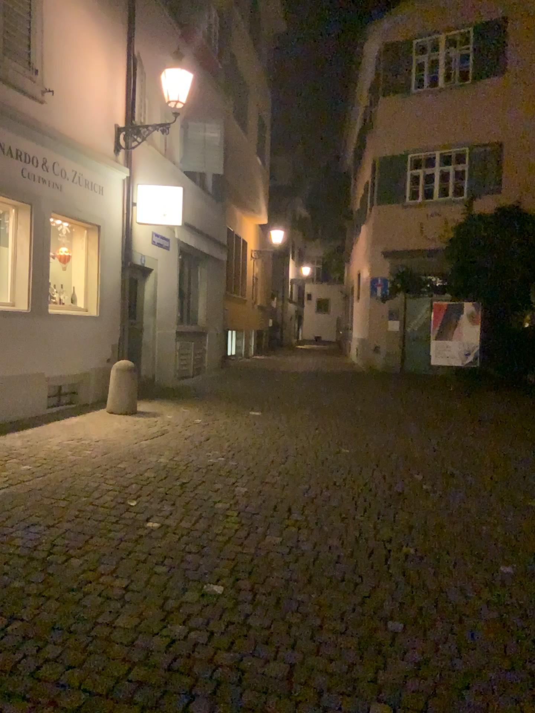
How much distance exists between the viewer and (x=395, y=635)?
2824 millimetres

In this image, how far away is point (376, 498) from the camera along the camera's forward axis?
16.0ft

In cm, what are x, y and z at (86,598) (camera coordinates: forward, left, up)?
(294, 90, -125)

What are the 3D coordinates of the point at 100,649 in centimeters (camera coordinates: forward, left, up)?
(254, 72, -130)

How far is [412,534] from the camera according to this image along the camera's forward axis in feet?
13.6

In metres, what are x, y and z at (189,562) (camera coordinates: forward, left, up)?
(3.44, 0.45, -1.25)

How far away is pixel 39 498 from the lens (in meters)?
4.23

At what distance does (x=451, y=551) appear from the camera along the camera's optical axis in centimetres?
390

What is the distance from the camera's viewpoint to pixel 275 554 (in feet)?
12.0

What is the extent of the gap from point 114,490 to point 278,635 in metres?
2.19

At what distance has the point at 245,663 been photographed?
2.51 m

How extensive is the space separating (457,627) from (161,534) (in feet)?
6.08

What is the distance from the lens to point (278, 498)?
15.3 feet

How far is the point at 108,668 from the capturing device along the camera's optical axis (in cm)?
242
